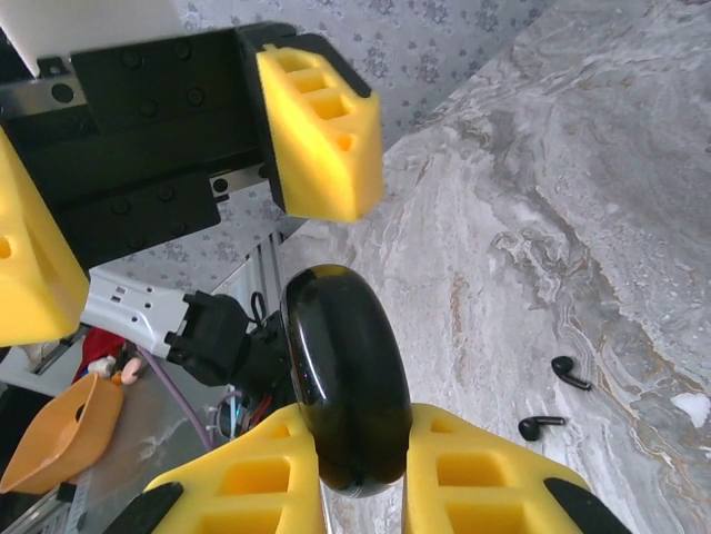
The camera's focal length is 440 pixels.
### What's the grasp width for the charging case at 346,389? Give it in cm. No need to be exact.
2

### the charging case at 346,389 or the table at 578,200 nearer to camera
charging case

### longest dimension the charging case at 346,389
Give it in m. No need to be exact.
0.04

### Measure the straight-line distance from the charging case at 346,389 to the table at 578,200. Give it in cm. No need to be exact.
41

